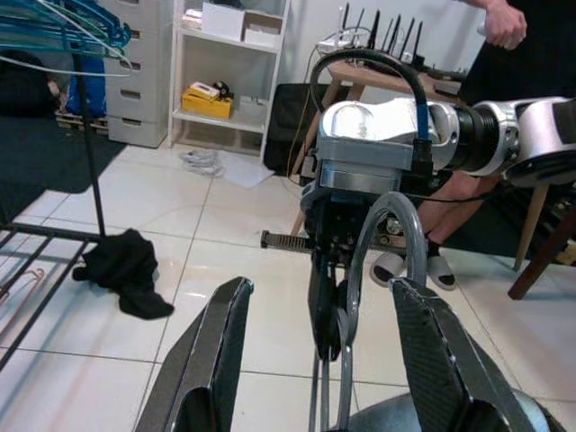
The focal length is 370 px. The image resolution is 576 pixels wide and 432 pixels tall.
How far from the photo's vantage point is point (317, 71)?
0.283 m

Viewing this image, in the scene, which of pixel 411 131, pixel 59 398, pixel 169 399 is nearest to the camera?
pixel 169 399

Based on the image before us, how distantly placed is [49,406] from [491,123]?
3.489ft

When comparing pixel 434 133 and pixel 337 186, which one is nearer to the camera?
pixel 337 186

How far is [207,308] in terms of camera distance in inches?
3.54

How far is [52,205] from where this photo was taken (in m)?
1.386

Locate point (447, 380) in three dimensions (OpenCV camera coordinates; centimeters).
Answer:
(3.2, 3.3, 7.3)

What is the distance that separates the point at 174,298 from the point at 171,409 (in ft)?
3.837

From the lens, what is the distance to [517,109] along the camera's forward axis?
0.327 metres

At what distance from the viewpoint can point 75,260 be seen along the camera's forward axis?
1103 millimetres

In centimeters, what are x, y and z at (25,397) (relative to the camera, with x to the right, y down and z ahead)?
(-63.0, 42.9, 86.2)

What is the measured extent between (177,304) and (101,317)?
215 mm

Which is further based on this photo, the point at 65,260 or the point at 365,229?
the point at 65,260

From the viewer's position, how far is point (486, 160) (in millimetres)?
332

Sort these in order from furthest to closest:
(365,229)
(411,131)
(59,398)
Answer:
(59,398) > (411,131) > (365,229)

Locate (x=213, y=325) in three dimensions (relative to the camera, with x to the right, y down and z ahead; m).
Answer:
(-0.017, 0.025, 0.082)

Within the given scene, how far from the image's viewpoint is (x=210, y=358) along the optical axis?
74mm

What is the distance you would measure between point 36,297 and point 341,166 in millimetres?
1162

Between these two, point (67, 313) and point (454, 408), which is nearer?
point (454, 408)

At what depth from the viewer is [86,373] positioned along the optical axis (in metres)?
0.924

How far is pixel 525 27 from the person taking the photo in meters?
0.905

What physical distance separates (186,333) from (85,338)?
3.603 ft

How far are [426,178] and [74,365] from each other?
1.034m
